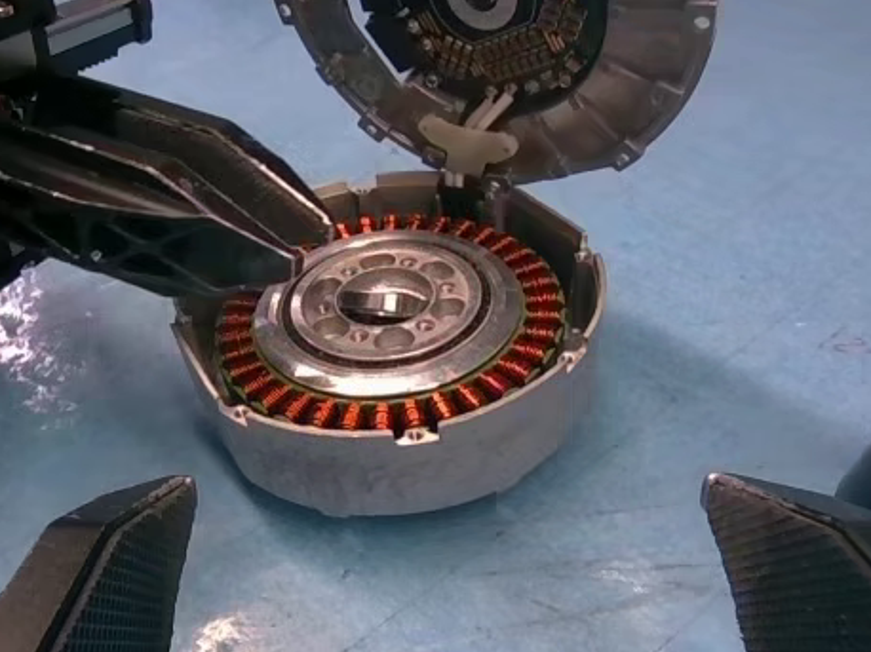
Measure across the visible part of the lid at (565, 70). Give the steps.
Physical span ≈ 8.7 cm
Opposite edges: (318, 70), (702, 70)
Span in pixels = 702 - 318 = 384 px
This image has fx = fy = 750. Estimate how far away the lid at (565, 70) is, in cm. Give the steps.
Depth = focal length × physical span / span in pixels = 750 × 8.7 / 384 = 17.0 cm
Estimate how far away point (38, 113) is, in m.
0.15
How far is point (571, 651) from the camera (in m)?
0.14
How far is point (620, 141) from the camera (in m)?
0.16
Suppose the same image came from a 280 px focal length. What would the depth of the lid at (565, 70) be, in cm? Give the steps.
Depth = focal length × physical span / span in pixels = 280 × 8.7 / 384 = 6.3 cm
